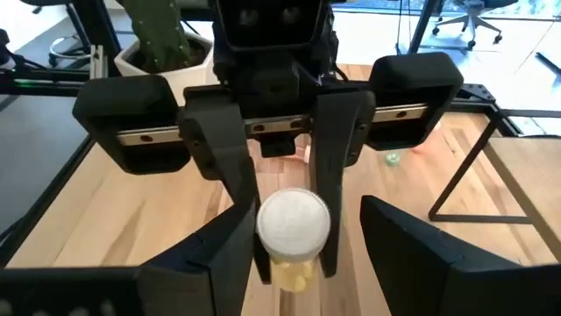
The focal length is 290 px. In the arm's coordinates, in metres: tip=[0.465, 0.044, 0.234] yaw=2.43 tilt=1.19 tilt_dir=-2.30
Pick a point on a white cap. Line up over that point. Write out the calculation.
White cap: pixel (293, 215)
Going straight down, the gripper lands at: (313, 206)
Gap right in the picture ≈ -0.008 m
Gap up in the picture ≈ -0.008 m
Picture right, in the arm's axes = (cos(yaw), sin(yaw)) = (cos(2.43), sin(2.43)) = (-0.757, 0.653)
Picture up, in the arm's axes = (-sin(yaw), cos(yaw)) = (-0.653, -0.757)
Move = gap right * picture right + gap up * picture up = -0.008 * (-0.757, 0.653) + (-0.008) * (-0.653, -0.757) = (0.011, 0.001) m
Target = tip + move = (0.465, 0.044) + (0.011, 0.001) = (0.476, 0.045) m
Length of the move = sqrt(0.011^2 + 0.001^2) = 0.011 m
Lined up before moving (within 0.02 m)? 0.011 < 0.02, so yes
